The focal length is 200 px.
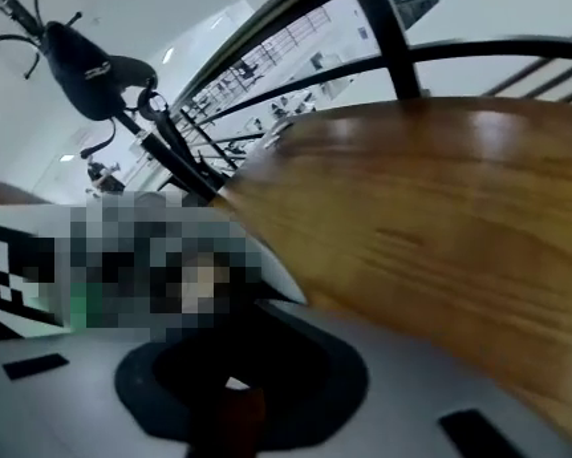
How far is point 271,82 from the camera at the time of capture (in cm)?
496.1

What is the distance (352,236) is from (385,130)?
0.208 m

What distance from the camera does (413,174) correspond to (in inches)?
9.79

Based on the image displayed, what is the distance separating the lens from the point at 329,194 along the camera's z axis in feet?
1.014

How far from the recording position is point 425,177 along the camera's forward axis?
0.780ft

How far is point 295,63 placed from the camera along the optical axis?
5107 mm

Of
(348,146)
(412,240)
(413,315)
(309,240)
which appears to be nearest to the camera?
(413,315)

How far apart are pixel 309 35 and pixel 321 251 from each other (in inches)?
297.27

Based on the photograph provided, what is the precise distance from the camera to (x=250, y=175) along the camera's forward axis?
0.467m

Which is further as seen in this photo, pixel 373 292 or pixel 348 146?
pixel 348 146

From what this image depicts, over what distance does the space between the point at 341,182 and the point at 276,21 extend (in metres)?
0.436

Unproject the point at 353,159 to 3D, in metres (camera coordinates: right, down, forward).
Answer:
(0.115, -0.111, 0.319)

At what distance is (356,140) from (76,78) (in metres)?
0.565

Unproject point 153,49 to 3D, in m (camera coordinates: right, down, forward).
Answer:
(-2.705, -3.840, 2.652)

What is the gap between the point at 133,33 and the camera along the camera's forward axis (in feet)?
6.313

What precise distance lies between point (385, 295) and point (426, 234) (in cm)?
7.9

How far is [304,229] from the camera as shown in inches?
11.75

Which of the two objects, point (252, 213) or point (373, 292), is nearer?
point (373, 292)

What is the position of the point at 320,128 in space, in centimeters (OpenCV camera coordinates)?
(8.4, -22.4, 42.2)

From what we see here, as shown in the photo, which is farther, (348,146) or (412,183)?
(348,146)

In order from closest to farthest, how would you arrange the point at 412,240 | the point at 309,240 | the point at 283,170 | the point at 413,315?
the point at 413,315 < the point at 412,240 < the point at 309,240 < the point at 283,170

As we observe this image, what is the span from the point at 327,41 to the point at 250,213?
7664mm

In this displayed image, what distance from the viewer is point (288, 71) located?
5038mm
